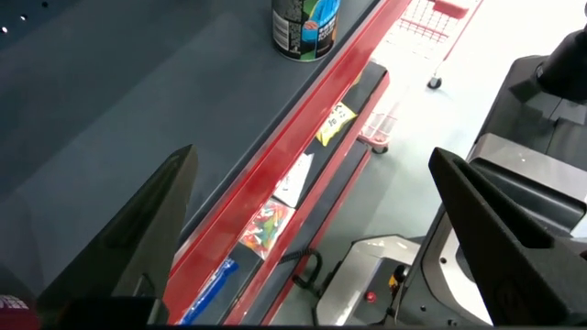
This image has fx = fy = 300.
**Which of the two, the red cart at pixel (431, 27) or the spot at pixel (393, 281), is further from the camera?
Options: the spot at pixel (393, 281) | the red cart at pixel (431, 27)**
the spot at pixel (393, 281)

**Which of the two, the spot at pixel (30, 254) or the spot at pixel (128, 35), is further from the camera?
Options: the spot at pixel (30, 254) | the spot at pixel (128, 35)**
the spot at pixel (128, 35)

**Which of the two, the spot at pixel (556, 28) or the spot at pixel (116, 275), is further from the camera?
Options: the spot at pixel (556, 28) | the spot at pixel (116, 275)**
the spot at pixel (556, 28)

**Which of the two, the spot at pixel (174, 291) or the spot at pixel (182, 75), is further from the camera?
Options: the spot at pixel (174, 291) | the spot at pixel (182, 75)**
the spot at pixel (182, 75)

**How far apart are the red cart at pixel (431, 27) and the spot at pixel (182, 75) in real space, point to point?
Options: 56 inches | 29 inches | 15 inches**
29 inches

